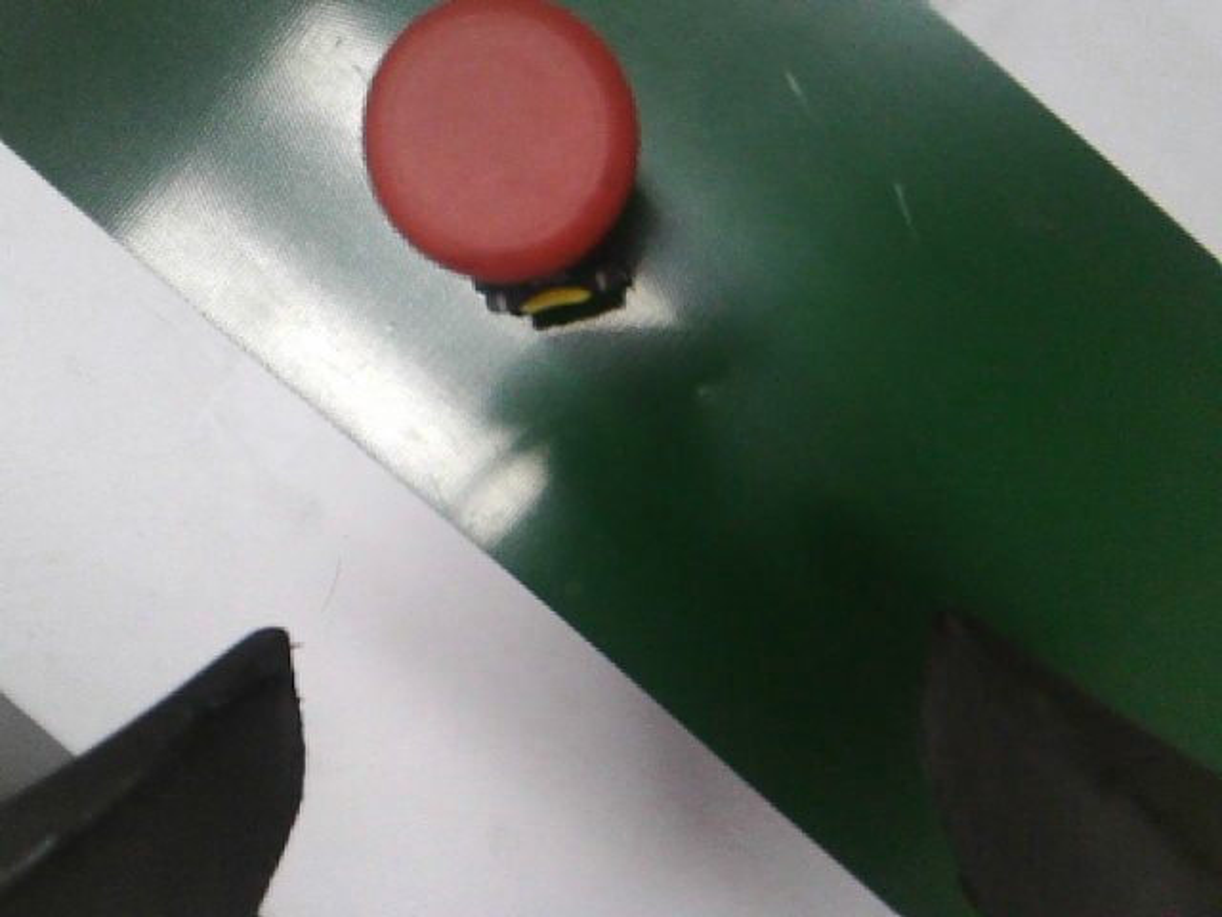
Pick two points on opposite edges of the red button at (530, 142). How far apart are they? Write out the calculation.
Actual size ≈ 3.3 cm
Endpoints: (365, 142), (638, 142)
Size in pixels = 638 - 365 = 273 px
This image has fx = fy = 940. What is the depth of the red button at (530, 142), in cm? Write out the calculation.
Depth = focal length * actual size / size in pixels = 940 * 3.3 / 273 = 11.4 cm
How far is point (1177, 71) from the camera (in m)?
0.261
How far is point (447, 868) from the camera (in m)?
0.288
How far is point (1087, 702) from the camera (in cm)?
9.1
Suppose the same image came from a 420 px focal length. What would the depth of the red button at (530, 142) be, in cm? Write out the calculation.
Depth = focal length * actual size / size in pixels = 420 * 3.3 / 273 = 5.1 cm
